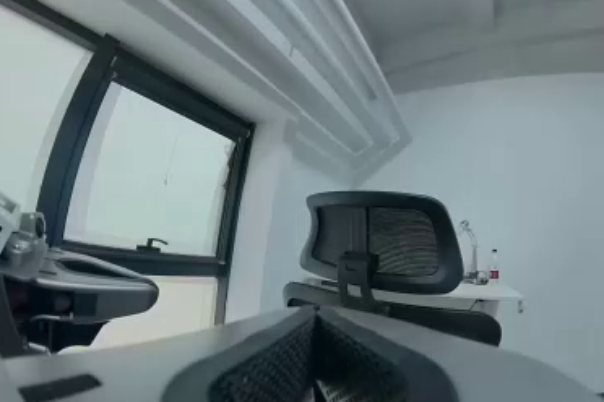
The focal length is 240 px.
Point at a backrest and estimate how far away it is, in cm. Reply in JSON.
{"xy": [406, 232], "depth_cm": 42.3}
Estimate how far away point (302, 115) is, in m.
1.603
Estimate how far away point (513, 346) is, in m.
1.225
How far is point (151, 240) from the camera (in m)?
1.043
